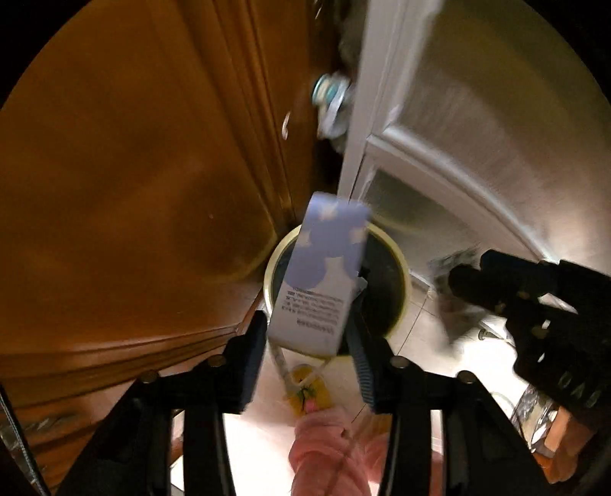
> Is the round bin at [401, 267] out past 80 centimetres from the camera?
No
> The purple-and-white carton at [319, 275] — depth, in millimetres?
109 millimetres or so.
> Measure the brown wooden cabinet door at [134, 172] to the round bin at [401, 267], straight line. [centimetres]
Roughly 37.7 centimetres in a straight line.
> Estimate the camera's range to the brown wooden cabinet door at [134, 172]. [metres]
I'd estimate 0.086 metres.
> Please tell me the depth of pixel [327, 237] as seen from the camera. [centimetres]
11.3 centimetres or so.
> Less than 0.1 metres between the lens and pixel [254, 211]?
No
